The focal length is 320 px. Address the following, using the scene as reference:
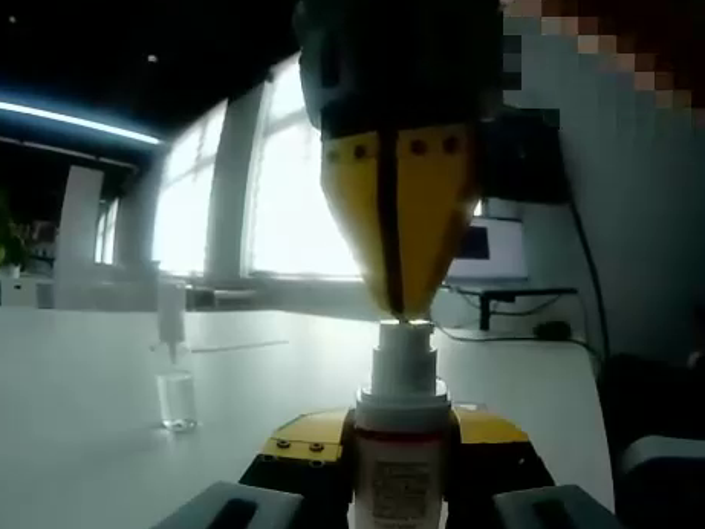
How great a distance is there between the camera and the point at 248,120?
2.56 metres

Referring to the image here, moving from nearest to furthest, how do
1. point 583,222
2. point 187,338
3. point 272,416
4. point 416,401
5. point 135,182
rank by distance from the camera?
point 416,401 → point 272,416 → point 187,338 → point 583,222 → point 135,182

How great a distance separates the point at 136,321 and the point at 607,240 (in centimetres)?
158.0

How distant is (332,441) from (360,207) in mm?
67

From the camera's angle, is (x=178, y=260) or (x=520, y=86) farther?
(x=178, y=260)

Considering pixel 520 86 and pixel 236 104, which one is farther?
pixel 236 104

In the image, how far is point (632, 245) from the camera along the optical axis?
865mm

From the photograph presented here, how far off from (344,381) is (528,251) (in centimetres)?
101.7

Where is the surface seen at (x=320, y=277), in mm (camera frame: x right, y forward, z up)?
(-183, 1844, -73)

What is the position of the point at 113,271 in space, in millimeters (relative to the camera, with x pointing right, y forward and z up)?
(-883, 960, -20)

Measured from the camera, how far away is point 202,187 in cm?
289.3

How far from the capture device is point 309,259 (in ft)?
6.38

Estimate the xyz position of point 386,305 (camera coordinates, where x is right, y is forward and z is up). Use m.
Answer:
(0.010, 0.096, -0.012)

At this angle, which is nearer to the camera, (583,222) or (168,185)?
(583,222)

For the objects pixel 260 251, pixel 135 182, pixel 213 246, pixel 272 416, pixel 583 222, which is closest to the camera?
pixel 272 416

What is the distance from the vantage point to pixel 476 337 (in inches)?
30.61

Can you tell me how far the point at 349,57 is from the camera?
7.8 centimetres

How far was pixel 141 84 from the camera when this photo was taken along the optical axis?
238.7 cm

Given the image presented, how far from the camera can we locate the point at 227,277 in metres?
2.44

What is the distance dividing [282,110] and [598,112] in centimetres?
215.2

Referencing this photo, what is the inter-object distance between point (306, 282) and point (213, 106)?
8.366ft

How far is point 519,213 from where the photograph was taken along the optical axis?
45.31 inches

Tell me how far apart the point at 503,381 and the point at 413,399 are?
1.173 feet
